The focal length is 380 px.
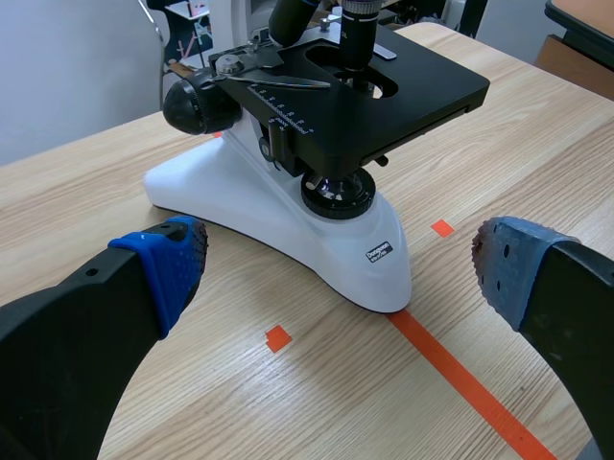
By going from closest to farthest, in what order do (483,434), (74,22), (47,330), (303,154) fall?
(47,330), (303,154), (483,434), (74,22)

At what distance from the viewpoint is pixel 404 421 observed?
28.7 cm

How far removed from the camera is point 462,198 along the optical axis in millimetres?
442

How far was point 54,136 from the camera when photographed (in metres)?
1.276

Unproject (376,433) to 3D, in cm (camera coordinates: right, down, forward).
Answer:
(5.0, 14.8, 28.1)

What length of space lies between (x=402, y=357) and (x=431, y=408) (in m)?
0.044

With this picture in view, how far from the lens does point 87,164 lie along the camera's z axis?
472mm

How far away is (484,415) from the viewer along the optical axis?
29.0 cm

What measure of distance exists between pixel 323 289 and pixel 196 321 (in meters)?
0.120

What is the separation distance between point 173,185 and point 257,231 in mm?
102

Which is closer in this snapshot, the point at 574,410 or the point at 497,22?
the point at 574,410

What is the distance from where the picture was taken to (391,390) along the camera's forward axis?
0.301 m

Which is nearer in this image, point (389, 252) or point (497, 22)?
point (389, 252)

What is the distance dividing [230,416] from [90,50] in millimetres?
1376

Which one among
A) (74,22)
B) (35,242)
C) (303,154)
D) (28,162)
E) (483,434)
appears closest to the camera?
(303,154)

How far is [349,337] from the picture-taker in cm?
33.0

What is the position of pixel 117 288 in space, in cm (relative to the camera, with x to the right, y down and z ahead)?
(-4.2, 1.2, 8.3)

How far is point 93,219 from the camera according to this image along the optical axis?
0.413 m

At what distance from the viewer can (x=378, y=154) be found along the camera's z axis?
8.43 inches

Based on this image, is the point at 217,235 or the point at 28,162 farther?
the point at 28,162

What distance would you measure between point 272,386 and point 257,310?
2.76 inches

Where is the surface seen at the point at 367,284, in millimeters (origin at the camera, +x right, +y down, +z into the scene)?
(48, 40, 316)

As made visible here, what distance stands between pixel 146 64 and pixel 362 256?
142.4cm
